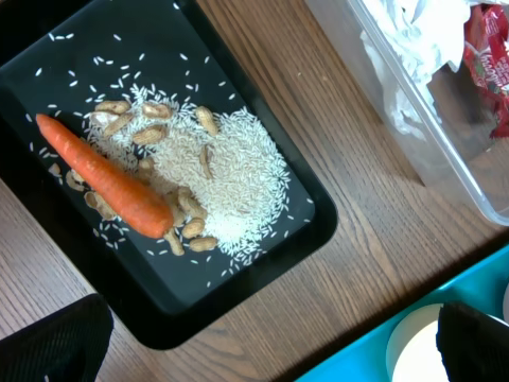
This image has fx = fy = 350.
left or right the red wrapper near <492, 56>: right
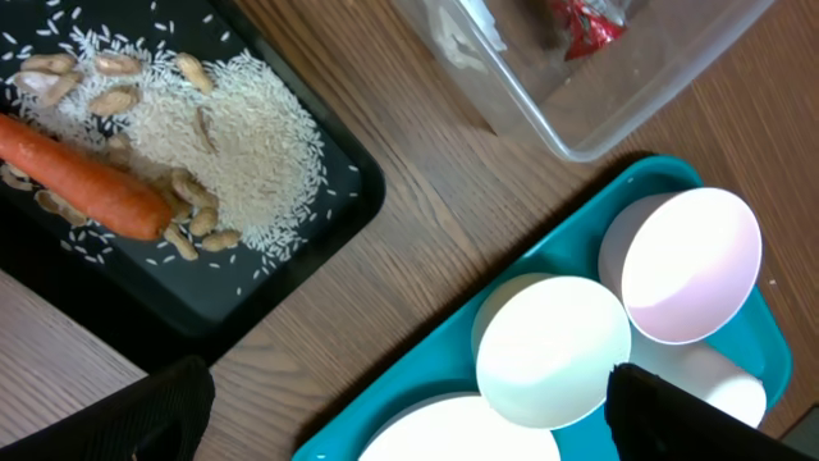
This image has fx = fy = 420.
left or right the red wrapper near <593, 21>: right
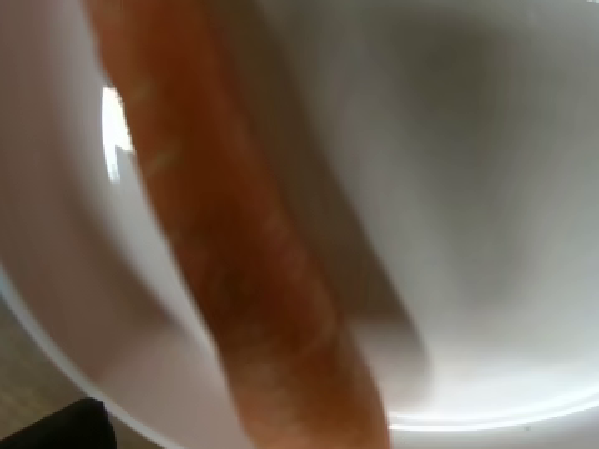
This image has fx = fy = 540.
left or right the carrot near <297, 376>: left
